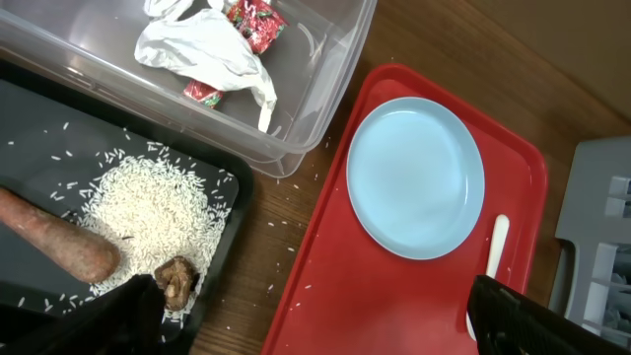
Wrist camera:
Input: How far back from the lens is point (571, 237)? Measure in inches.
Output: The camera is 16.9 in from point (571, 237).
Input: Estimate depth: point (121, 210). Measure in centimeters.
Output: Maybe 28.0 cm.
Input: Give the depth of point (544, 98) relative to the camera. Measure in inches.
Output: Point (544, 98) sits about 18.6 in away.
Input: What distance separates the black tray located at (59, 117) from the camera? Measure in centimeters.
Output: Close to 27.3 cm.
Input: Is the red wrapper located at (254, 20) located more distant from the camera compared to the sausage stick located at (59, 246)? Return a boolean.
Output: true
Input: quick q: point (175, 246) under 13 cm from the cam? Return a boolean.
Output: false
